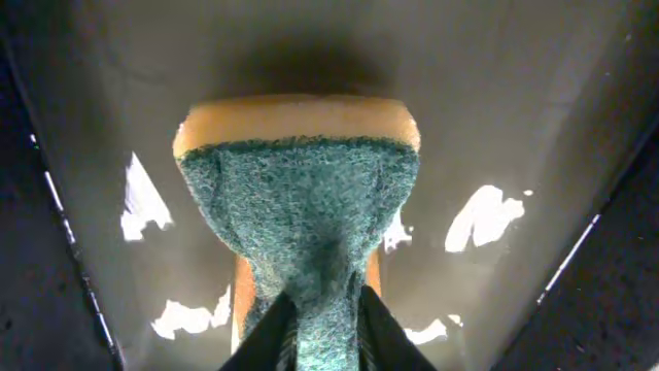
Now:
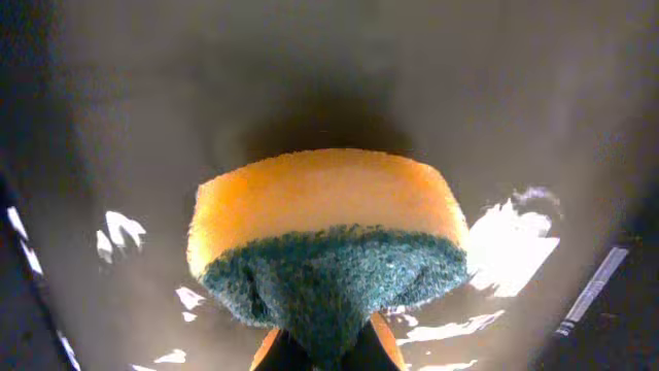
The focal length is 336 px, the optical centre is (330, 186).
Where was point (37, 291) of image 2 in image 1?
[71, 249]
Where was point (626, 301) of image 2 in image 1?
[596, 268]
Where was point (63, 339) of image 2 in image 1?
[90, 293]
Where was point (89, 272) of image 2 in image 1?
[112, 232]
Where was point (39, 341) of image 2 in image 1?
[71, 292]
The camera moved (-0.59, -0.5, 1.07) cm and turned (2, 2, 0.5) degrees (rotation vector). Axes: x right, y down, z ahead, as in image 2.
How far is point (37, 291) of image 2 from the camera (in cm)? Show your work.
In image 1: (71, 249)
Lens distortion: small
Without the rotation = (71, 249) rotated by (-2, -2, -0.5) degrees = (50, 266)
Shift in y = 266 − 291 = -25 px
Pixels from centre = 266 − 186 = 80 px
Depth = (focal length × move down − pixels from centre × move ahead) ÷ shift = (336 × (-0.5) − 80 × 1.07) ÷ (-25) = (-168 − 85.6) ÷ (-25) = -253.6 ÷ (-25) = 10.1 cm
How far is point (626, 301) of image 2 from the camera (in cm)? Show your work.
In image 1: (596, 268)
Lens distortion: small
Without the rotation = (596, 268) rotated by (-2, -2, -0.5) degrees = (580, 276)
Shift in x = 580 − 626 = -46 px
Pixels from centre = 580 − 330 = 250 px
Depth = (focal length × move right − pixels from centre × move ahead) ÷ shift = (336 × (-0.59) − 250 × 1.07) ÷ (-46) = (-198.24 − 267.5) ÷ (-46) = -465.74 ÷ (-46) = 10.1 cm
